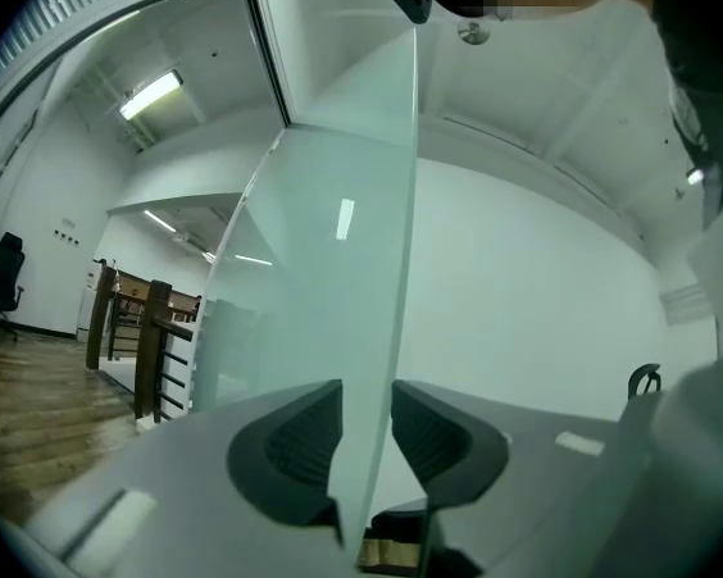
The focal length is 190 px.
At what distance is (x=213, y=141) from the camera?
1457 mm

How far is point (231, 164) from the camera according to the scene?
134.3 centimetres

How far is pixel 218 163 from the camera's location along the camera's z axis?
136.1 centimetres

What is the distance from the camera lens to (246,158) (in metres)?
1.351
